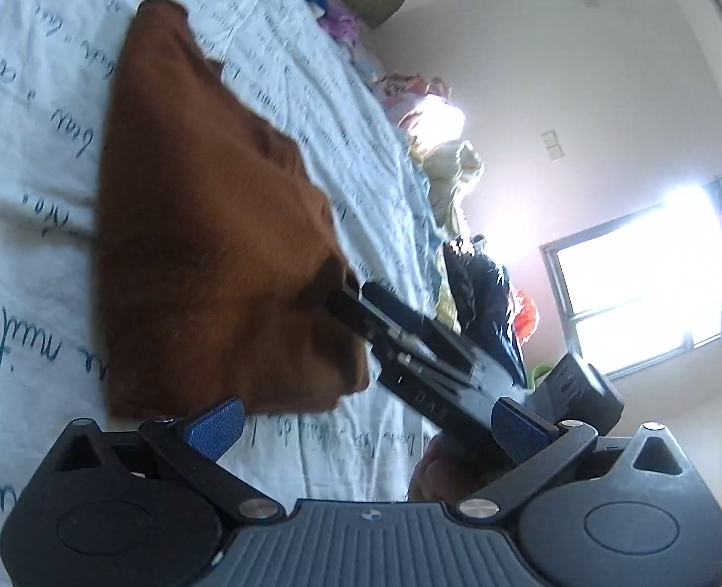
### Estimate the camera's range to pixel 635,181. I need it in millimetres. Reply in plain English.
The distance between the lens and pixel 635,181 is 1784 millimetres.

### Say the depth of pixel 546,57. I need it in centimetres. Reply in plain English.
Looking through the camera, pixel 546,57 is about 173.7 centimetres away.

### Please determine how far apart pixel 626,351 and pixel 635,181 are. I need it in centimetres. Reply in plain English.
The distance of pixel 626,351 from pixel 635,181 is about 116.3 centimetres.

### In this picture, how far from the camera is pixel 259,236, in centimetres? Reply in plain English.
The z-distance from the camera to pixel 259,236 is 21.3 centimetres.

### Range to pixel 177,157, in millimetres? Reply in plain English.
From where the picture was taken, pixel 177,157 is about 169 millimetres away.

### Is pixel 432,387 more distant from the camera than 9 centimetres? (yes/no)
yes

